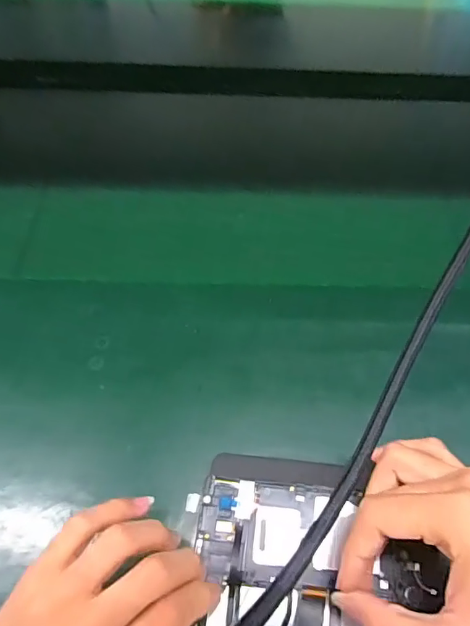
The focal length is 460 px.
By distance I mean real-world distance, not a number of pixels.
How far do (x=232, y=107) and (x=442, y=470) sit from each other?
588mm

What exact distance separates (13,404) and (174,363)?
0.128m

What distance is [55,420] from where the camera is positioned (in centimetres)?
37.1

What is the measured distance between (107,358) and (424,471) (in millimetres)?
256

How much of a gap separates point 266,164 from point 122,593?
620mm

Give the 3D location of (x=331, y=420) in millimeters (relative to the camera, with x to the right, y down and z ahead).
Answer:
(76, 83, 361)

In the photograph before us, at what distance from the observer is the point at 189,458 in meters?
0.357

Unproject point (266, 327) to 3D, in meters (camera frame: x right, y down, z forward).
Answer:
(0.029, 0.012, 0.408)

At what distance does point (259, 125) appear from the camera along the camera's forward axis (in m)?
0.691

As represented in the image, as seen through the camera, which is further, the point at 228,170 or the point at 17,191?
the point at 228,170

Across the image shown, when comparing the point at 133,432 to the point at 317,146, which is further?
the point at 317,146

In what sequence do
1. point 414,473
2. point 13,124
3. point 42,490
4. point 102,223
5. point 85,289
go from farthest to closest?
point 13,124, point 102,223, point 85,289, point 42,490, point 414,473

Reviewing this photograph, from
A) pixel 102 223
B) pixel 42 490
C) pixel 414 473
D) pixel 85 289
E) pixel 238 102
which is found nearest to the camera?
pixel 414 473

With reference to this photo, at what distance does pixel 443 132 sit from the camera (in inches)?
24.76

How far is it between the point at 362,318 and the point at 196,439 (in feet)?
0.572

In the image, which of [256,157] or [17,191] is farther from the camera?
[256,157]

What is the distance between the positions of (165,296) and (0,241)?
18.4 centimetres

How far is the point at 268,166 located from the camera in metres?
0.724

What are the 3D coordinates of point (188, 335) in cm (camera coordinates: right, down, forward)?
(-4.0, 1.9, 40.6)

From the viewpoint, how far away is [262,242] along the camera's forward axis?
18.03 inches

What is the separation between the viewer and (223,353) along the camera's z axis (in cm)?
39.9

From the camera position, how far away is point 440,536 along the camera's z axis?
0.730ft

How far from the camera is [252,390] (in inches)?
15.02
